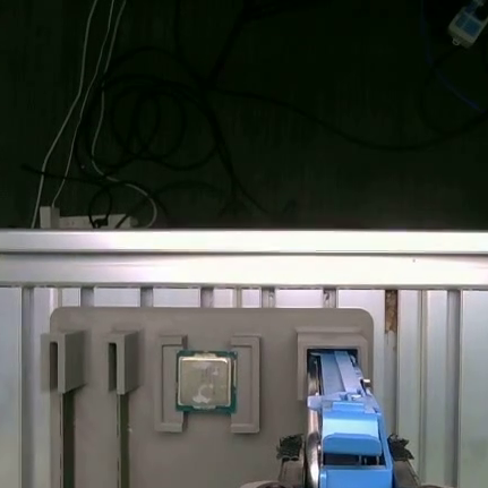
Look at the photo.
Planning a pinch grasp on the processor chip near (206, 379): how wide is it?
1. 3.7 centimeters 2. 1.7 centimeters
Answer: 1. 3.7 centimeters
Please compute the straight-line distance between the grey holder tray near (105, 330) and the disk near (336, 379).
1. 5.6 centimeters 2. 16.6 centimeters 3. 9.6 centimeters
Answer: 2. 16.6 centimeters
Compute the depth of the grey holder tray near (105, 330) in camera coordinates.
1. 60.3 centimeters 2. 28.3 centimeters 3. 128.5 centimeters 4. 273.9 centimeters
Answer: 2. 28.3 centimeters
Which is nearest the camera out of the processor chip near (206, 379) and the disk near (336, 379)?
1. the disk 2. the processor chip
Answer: 1. the disk
